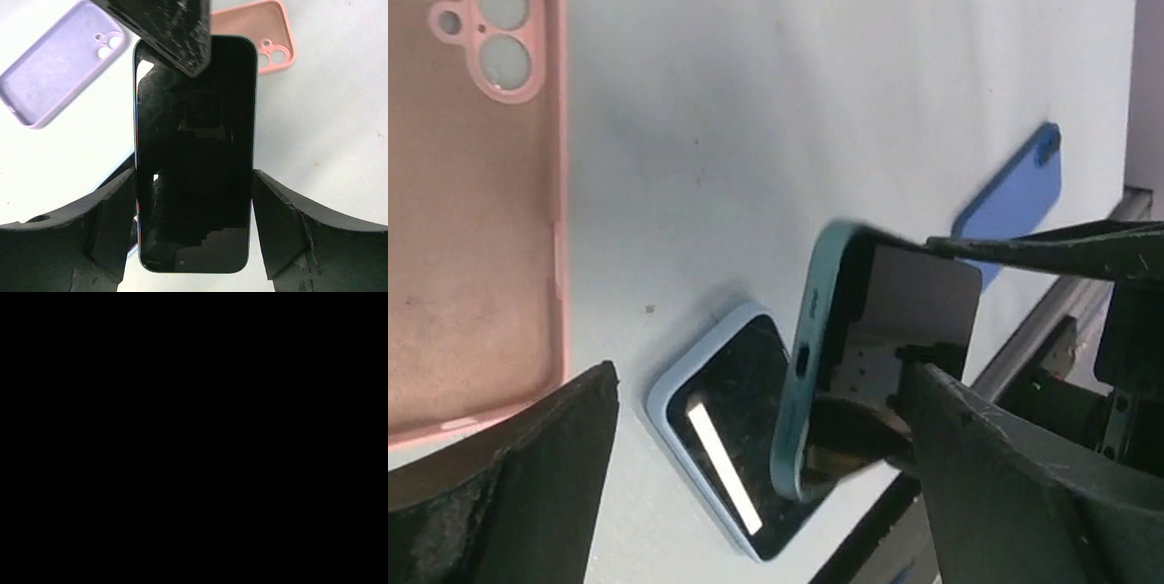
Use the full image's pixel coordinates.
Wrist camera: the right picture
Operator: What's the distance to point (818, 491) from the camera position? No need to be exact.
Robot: approximately 15 cm
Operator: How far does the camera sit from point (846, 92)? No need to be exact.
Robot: approximately 30 cm
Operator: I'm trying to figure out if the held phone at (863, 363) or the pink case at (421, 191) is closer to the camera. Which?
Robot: the held phone
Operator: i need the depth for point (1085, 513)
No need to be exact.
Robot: approximately 7 cm
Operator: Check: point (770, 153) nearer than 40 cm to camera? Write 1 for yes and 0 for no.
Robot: 1
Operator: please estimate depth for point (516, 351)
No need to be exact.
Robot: approximately 21 cm
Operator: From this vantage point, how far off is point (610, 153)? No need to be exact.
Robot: approximately 22 cm
